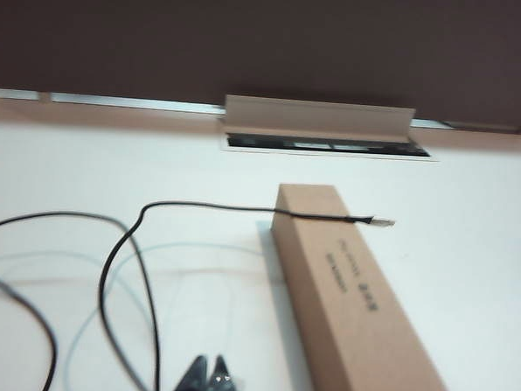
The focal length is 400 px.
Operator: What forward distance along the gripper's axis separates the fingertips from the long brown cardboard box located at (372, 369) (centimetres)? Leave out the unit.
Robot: 11.7
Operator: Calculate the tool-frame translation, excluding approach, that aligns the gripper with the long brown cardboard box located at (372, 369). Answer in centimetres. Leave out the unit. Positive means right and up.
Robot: 9.1, -14.1
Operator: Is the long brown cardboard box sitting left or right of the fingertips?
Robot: right
